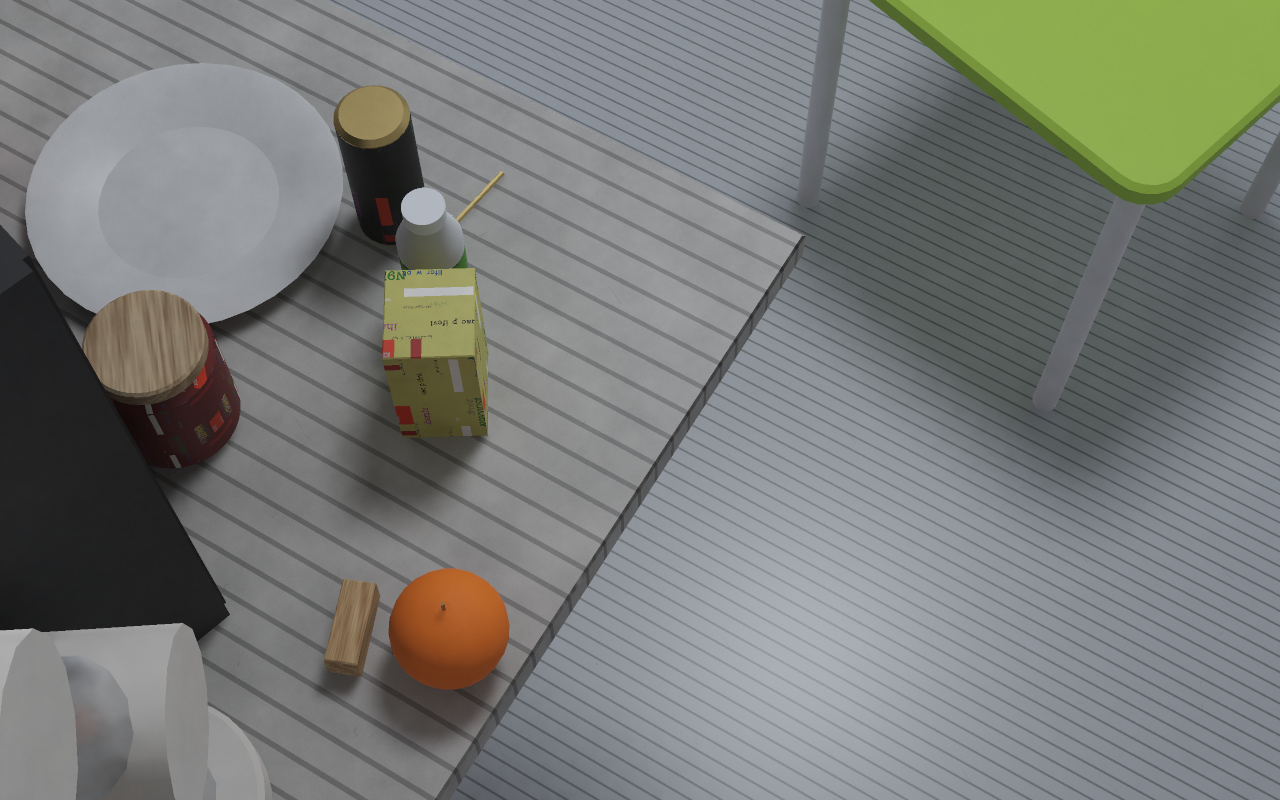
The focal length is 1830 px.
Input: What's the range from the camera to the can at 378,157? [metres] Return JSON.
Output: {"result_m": 1.3}
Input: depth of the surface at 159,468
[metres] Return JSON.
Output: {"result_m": 1.3}
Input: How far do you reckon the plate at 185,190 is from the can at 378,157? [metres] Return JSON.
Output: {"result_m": 0.2}
